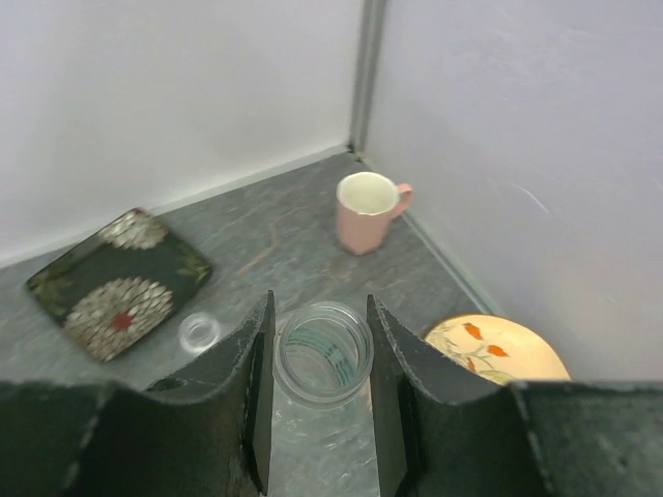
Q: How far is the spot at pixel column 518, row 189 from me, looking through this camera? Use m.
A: Maybe 0.516 m.
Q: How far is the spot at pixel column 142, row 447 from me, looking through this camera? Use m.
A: Maybe 0.031 m.
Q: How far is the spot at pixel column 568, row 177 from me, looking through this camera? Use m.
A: Maybe 0.448 m.
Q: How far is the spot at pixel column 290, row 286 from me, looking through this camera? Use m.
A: Maybe 0.600 m.
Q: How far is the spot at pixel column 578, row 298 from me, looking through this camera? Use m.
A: Maybe 0.496 m.
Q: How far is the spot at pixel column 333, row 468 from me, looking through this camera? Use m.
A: Maybe 0.452 m.
